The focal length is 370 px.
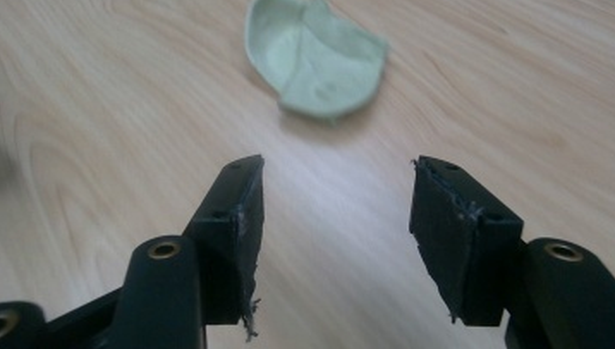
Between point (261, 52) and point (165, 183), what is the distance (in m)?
0.104

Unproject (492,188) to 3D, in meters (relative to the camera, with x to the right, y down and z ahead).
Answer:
(0.096, 0.007, 0.195)

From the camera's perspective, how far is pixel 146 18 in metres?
0.274

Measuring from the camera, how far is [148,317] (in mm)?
53

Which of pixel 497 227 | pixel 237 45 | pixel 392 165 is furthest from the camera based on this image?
pixel 237 45

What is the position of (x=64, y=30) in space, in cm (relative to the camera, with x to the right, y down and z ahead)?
(-17.9, -10.6, 26.9)

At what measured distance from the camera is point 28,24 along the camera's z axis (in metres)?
0.273

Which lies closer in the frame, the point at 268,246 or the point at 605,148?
the point at 268,246

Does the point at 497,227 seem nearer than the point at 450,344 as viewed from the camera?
Yes

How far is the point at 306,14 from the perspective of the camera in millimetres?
241

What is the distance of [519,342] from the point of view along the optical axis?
0.222ft

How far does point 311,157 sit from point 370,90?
51 mm

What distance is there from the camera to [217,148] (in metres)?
0.211

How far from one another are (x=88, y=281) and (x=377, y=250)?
13.7 centimetres

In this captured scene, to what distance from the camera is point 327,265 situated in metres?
0.175

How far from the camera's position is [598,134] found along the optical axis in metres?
0.213

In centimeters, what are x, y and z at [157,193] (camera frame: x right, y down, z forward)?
(-8.0, 1.0, 19.7)

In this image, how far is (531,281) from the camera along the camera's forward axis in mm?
65

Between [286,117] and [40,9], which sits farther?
[40,9]

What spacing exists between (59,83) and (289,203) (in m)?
0.178

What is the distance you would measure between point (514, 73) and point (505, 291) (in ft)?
0.687

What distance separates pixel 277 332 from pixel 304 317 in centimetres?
1.3

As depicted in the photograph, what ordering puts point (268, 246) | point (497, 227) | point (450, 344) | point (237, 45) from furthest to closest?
point (237, 45) → point (268, 246) → point (450, 344) → point (497, 227)
